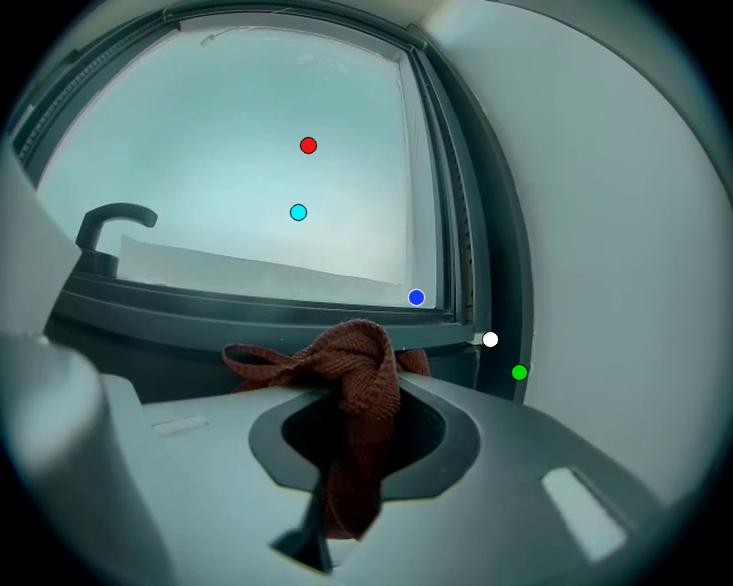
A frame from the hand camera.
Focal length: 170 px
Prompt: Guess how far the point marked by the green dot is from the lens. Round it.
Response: ~13 centimeters

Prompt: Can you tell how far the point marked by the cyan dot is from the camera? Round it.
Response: ~17 centimeters

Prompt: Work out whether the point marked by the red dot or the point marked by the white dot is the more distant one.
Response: the point marked by the red dot

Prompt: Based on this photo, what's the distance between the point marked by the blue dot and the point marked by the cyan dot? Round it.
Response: ~17 centimeters

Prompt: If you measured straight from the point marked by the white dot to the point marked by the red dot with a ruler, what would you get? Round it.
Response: ~30 centimeters

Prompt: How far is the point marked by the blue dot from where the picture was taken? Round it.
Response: ~21 centimeters

